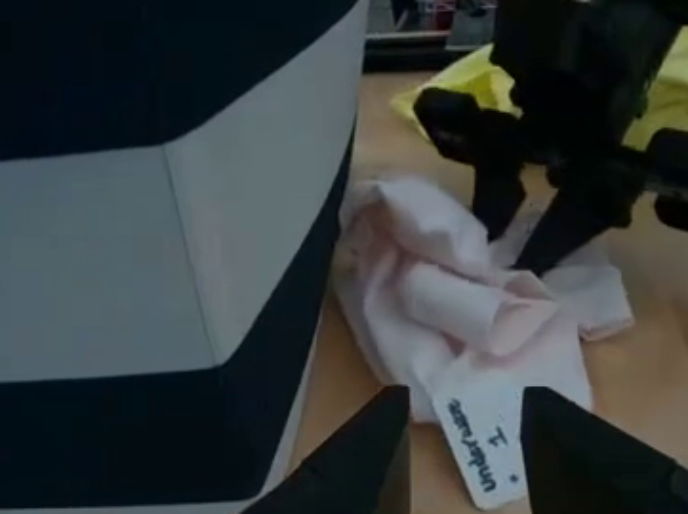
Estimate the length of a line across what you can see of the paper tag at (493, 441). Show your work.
Physical size ≈ 5.6 cm
Opposite edges: (470, 379), (516, 500)
Size in the image = √((516 - 470)² + (500 - 379)²) = 129 px
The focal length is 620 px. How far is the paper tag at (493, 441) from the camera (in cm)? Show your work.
Distance from the camera = focal length × physical size / size in the image = 620 × 5.6 / 129 = 26.9 cm
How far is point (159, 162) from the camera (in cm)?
13.0
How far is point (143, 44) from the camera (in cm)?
11.4
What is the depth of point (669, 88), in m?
0.44
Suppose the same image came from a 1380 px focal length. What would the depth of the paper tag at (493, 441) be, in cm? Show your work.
Distance from the camera = focal length × physical size / size in the image = 1380 × 5.6 / 129 = 59.9 cm
